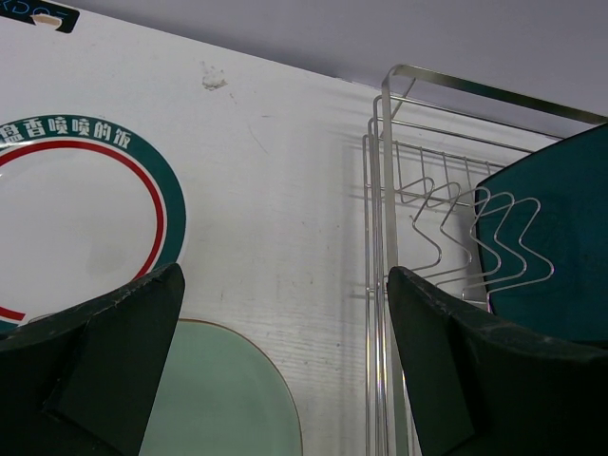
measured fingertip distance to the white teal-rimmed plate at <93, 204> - 24.7 centimeters
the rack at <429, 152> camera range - 45.0 centimeters
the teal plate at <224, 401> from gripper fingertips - 19.5 centimeters
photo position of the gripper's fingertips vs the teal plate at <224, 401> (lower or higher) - higher
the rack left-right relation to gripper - right
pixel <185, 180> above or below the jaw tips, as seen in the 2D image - above
